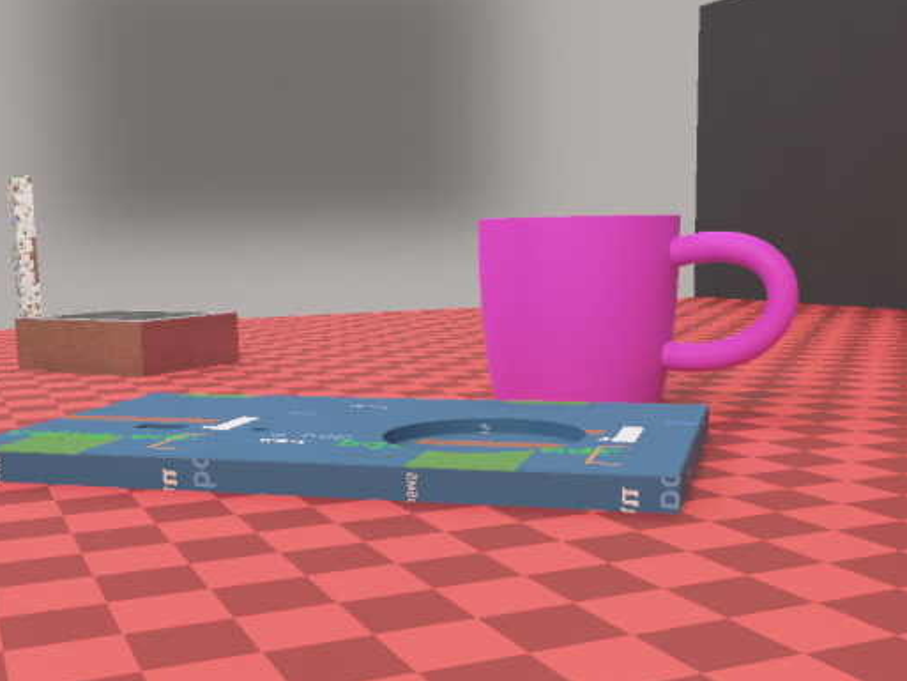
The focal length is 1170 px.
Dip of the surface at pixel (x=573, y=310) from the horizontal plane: 86°
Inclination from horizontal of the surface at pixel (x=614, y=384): 80°
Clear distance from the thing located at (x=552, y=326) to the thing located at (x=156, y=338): 0.164 m
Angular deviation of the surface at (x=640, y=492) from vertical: 0°
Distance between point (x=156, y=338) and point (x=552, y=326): 0.206 m
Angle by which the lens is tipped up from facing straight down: 85°
